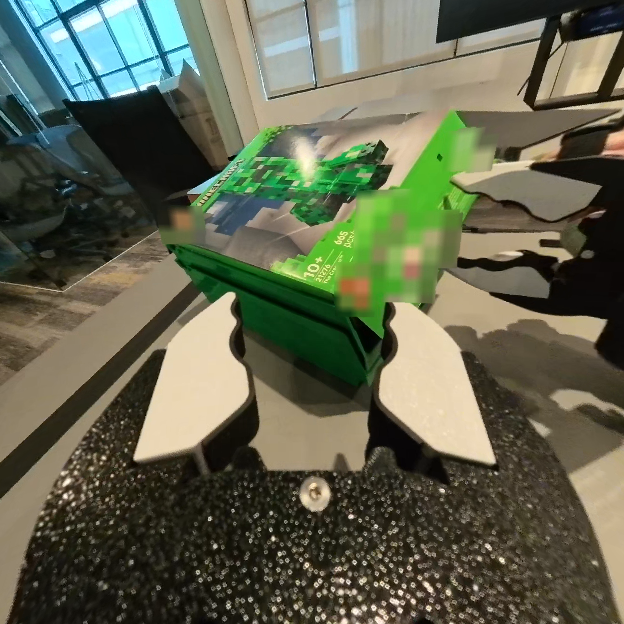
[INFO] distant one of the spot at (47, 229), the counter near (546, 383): spot at (47, 229)
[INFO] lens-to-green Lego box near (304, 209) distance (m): 0.25
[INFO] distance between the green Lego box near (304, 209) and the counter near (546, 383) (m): 0.28
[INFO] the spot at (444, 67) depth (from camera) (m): 2.72
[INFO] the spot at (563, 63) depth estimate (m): 2.33
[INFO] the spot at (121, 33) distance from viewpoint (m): 3.52
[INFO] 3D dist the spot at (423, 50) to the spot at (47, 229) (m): 3.95
